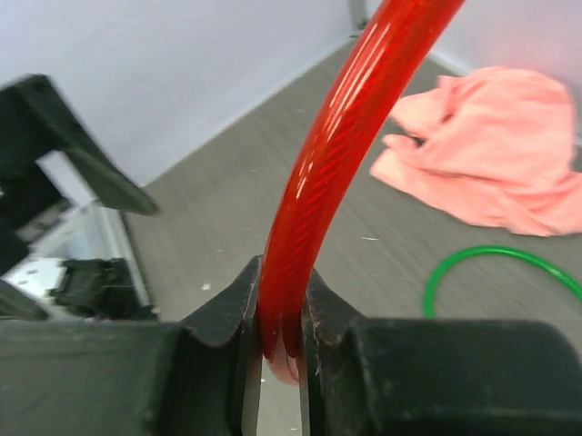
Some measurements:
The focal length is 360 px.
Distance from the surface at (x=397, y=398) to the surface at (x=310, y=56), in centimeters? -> 93.3 cm
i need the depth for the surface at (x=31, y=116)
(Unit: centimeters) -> 24.5 cm
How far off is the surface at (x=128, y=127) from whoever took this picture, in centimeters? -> 76.5 cm
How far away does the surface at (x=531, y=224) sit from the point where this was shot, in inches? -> 18.8 in
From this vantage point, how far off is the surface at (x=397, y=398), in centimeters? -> 3.0 cm
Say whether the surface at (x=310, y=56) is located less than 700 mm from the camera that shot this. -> no
